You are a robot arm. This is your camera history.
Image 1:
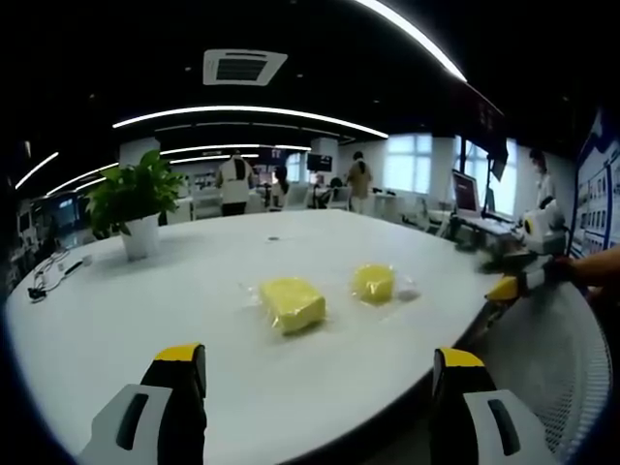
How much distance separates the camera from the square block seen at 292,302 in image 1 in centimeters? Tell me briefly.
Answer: 26.8 cm from the camera.
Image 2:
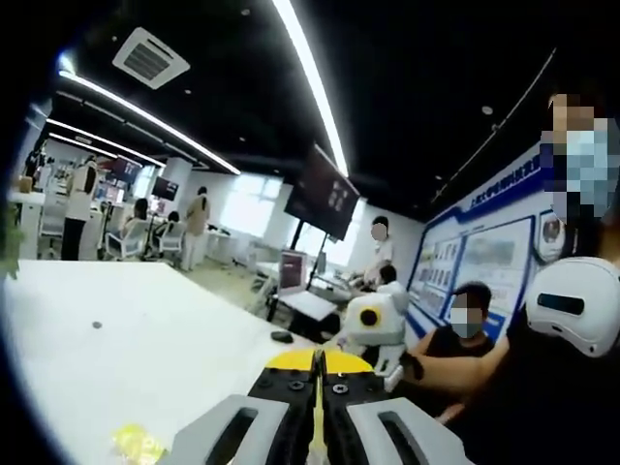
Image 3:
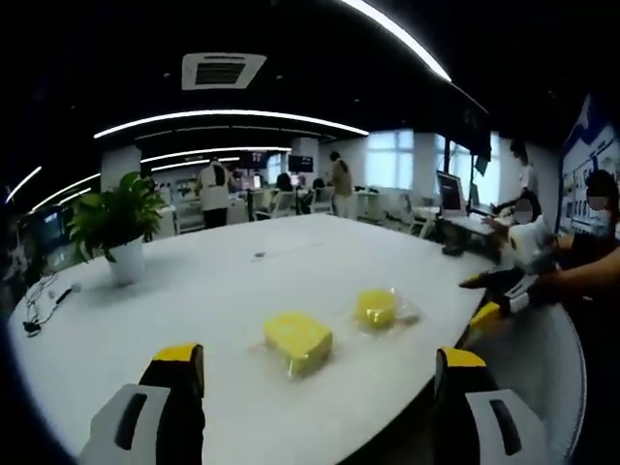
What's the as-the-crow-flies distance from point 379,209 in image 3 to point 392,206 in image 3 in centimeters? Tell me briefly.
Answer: Roughly 34.4 cm in a straight line.
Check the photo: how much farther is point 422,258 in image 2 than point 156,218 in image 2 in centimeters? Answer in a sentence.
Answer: Point 422,258 in image 2 sits 94.8 cm further back.
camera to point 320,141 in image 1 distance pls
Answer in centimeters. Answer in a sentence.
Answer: It's about 569.4 cm away.
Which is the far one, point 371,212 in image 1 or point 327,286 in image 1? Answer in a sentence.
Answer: The more distant is point 371,212 in image 1.
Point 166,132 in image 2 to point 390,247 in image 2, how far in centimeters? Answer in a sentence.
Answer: My estimate is 547.8 cm.
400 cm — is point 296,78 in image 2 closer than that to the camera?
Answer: yes
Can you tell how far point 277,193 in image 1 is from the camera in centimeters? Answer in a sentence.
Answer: I'd estimate 290.1 cm.
